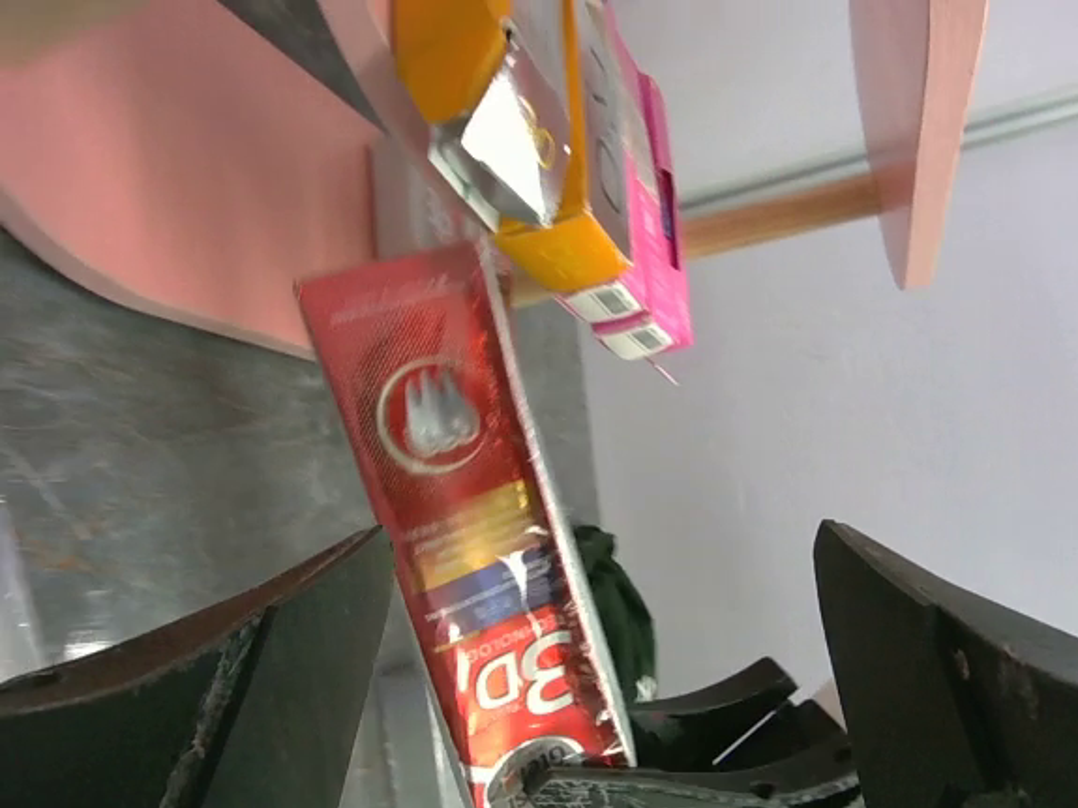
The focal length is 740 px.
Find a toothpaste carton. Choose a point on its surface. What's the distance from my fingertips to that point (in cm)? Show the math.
Where the fingertips would meet: at (602, 544), depth ≈ 14.9 cm
Toothpaste carton: at (409, 332), depth ≈ 21.3 cm
Forward = object depth - fingertip depth = 21.3 - 14.9 = 6.4 cm
Right of the fingertips ≈ -5.7 cm
Down from the fingertips ≈ -5.3 cm
Straight-line distance = √(forward² + right² + down²) = √(6.4² + (-5.7)² + (-5.3)²) = 10.1 cm
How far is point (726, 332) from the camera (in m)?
0.883
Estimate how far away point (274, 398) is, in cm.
41.4
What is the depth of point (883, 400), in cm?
82.3
